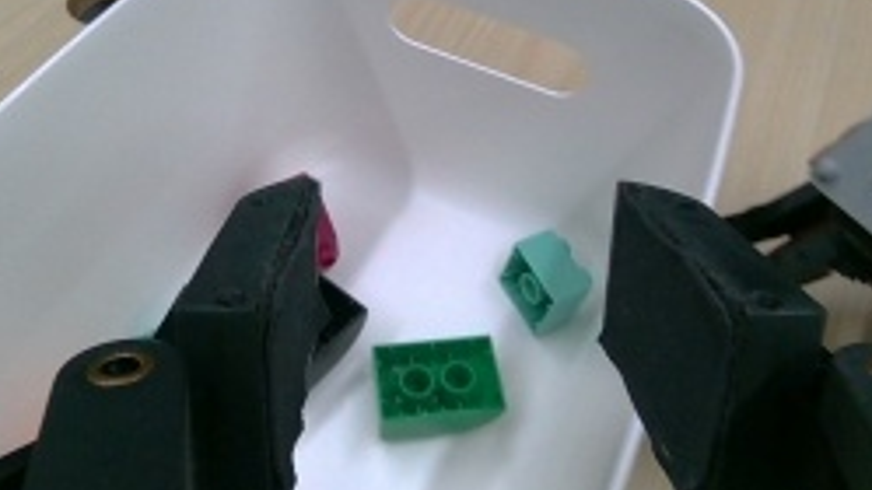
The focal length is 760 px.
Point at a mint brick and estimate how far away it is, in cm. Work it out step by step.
Location: (544, 278)
Edge pixels: (519, 247), (569, 314)
Span in the image = sqrt((569 - 519)^2 + (314 - 247)^2) = 84 px
True span ≈ 3.5 cm
Distance = focal length * true span / span in the image = 760 * 3.5 / 84 = 31.7 cm
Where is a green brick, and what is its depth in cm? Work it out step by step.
Location: (443, 383)
Edge pixels: (380, 393), (499, 382)
Span in the image = sqrt((499 - 380)^2 + (393 - 382)^2) = 120 px
True span ≈ 4.6 cm
Distance = focal length * true span / span in the image = 760 * 4.6 / 120 = 29.1 cm
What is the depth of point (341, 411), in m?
0.307
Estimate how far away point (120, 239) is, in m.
0.276
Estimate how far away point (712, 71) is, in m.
0.238
